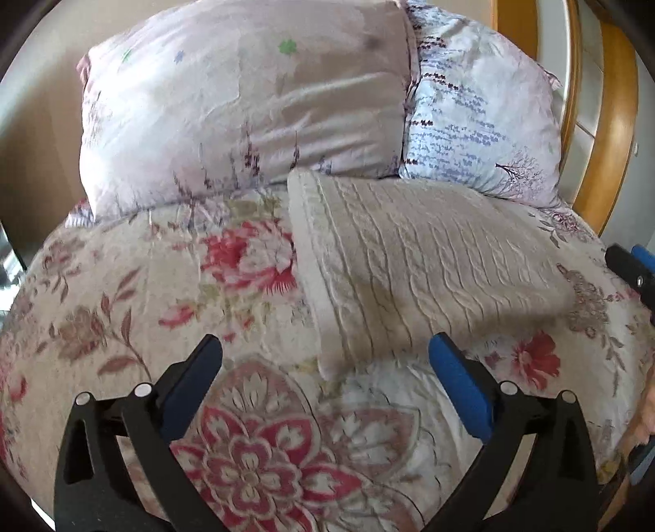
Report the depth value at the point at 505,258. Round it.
Somewhere near 18 centimetres.

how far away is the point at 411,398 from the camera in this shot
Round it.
13 centimetres.

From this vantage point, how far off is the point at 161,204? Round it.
Looks like 29 centimetres.

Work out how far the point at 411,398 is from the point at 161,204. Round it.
Estimated: 37 centimetres.

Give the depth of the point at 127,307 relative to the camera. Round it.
Its depth is about 17 centimetres.

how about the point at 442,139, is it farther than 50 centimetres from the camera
no

